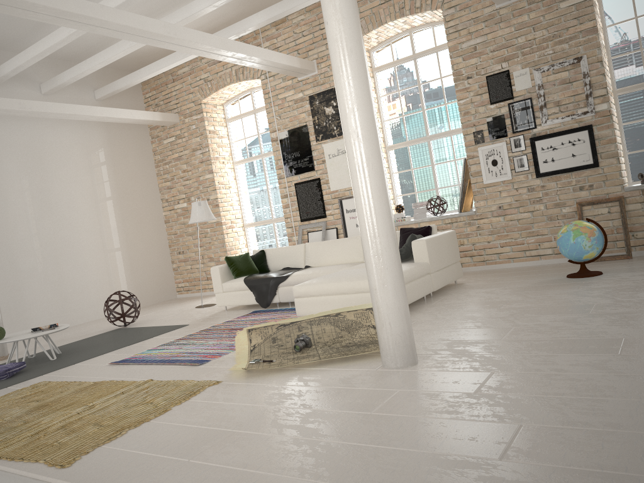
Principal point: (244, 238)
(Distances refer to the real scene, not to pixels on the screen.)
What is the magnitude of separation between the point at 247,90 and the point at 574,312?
772 cm

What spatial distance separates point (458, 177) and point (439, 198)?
2.26ft

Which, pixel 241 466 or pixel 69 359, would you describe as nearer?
pixel 241 466

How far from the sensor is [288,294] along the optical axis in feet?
24.4

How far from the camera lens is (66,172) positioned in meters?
10.0

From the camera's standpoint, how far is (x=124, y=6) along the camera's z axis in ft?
22.8

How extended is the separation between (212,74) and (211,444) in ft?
28.5

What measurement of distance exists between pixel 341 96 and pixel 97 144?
775 centimetres

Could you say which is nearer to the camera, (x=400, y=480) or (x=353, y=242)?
(x=400, y=480)

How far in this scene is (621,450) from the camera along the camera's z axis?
2138 mm

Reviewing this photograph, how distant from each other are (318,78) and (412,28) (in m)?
1.63

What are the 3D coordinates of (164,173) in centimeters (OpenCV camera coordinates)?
(-166, -134, 1159)

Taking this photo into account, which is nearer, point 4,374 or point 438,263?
point 4,374

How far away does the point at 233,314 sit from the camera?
770cm

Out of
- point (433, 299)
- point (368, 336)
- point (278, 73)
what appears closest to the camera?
point (368, 336)

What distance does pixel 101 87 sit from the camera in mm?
10599

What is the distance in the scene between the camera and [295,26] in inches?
367

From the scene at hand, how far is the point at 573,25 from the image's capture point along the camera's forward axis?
695 cm

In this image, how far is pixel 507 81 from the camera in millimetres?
7454

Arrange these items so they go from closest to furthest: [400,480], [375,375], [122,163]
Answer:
[400,480] < [375,375] < [122,163]

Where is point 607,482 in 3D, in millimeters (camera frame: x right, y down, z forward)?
(1251, 841, 1932)

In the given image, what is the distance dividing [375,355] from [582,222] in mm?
3313

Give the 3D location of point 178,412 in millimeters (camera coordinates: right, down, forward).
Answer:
(-428, 1118, 3612)
